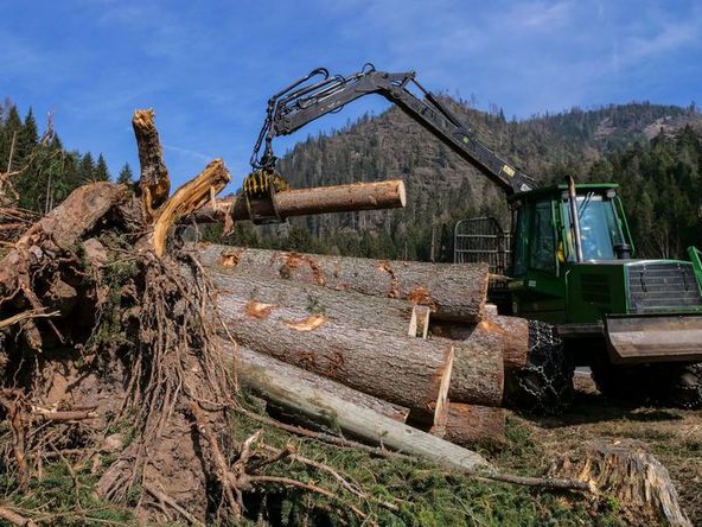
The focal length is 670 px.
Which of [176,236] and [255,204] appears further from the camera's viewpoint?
[255,204]

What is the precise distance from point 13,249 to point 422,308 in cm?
392

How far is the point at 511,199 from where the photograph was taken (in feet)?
33.5

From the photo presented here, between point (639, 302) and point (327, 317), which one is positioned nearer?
point (327, 317)

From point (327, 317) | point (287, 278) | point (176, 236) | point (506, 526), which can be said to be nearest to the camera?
point (506, 526)

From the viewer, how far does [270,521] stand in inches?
156

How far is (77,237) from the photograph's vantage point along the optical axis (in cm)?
410

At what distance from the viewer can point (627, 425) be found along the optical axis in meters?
7.11

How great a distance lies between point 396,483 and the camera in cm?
401

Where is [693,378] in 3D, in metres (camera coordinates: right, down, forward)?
(3.95, 1.32, 7.76)

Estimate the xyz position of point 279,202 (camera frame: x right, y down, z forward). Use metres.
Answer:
(-0.86, -0.73, 8.09)

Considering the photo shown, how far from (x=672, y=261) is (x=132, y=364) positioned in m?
6.21

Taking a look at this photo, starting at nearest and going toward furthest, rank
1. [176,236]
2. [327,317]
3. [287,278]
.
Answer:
[176,236], [327,317], [287,278]

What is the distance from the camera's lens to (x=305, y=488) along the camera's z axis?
380 centimetres

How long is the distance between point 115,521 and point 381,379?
2576 mm

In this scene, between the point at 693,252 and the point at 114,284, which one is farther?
the point at 693,252

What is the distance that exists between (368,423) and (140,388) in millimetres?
1574

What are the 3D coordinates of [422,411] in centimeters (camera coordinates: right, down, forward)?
(57, 117, 533)

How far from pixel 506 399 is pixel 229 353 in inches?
153

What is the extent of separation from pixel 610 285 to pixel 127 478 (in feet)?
19.3

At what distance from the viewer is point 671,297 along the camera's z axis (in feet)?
25.1

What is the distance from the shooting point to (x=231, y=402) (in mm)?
4153

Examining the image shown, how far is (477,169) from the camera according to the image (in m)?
10.9
